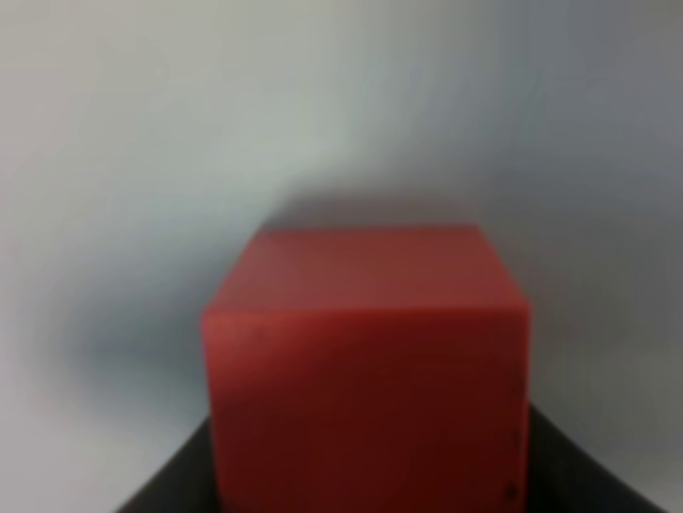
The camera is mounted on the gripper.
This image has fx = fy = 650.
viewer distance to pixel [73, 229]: 12.9 centimetres
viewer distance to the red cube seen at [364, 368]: 9.0 centimetres
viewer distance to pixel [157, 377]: 13.7 centimetres
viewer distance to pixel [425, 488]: 9.6 centimetres
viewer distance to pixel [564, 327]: 12.6 centimetres
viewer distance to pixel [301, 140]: 11.9 centimetres
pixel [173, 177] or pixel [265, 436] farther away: Pixel [173, 177]
